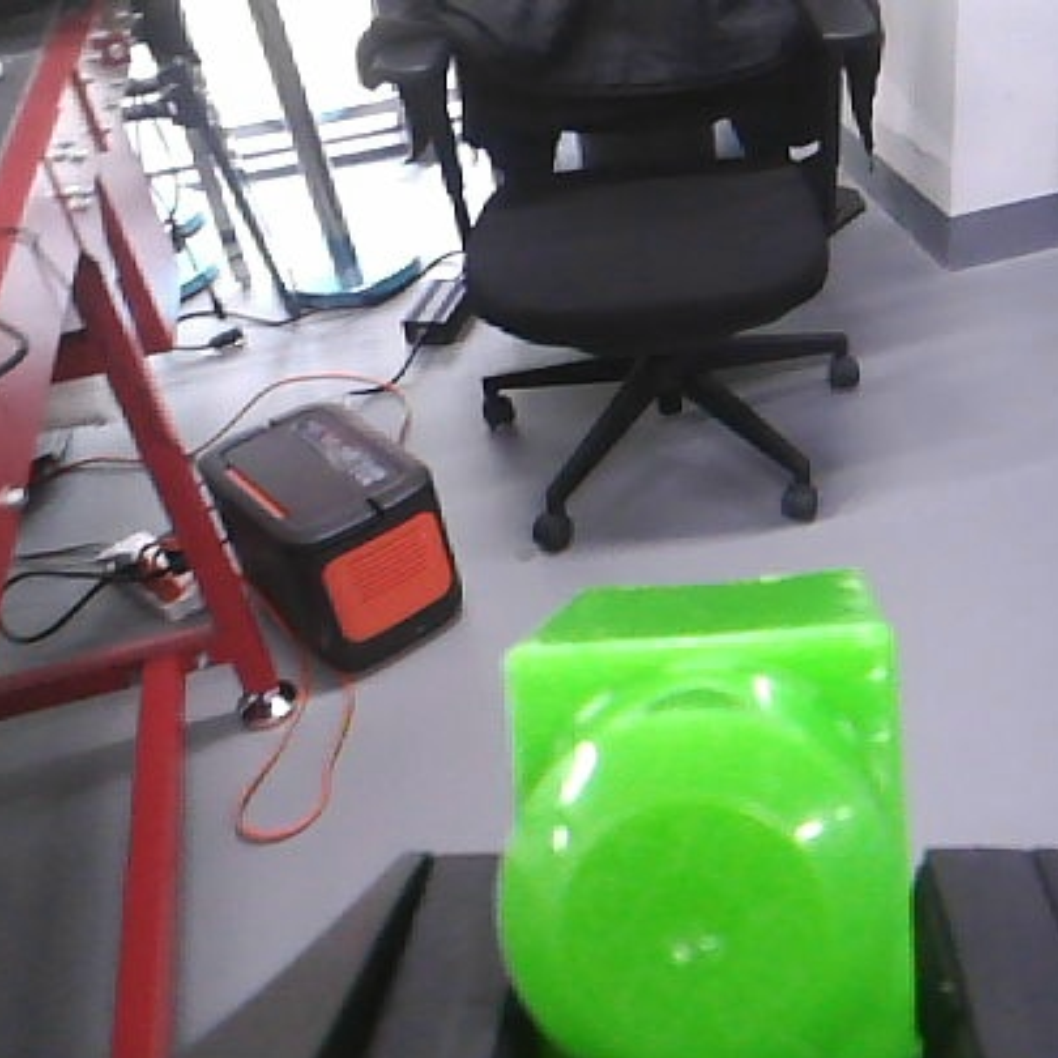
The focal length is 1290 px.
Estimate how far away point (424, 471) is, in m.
1.70
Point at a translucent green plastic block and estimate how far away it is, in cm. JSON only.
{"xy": [706, 941], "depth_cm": 8.9}
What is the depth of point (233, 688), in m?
1.76
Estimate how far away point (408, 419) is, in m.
2.25
